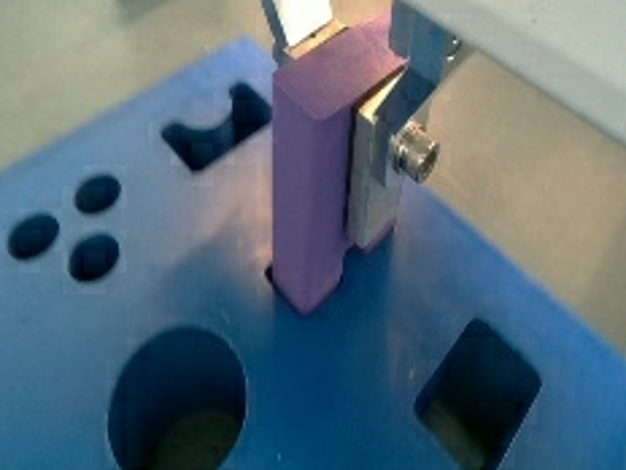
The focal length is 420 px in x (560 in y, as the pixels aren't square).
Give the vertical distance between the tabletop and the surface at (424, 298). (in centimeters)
about 4.7 cm
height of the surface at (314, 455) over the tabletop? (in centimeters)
about 4.8 cm
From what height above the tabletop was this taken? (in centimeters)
about 17.6 cm
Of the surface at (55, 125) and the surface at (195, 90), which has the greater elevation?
the surface at (195, 90)
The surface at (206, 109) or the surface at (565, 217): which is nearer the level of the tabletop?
the surface at (565, 217)
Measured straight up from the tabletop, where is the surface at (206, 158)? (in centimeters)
about 3.7 cm
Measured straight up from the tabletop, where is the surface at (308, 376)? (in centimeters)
about 4.8 cm
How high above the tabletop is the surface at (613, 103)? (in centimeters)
about 14.3 cm
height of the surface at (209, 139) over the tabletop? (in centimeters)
about 4.4 cm
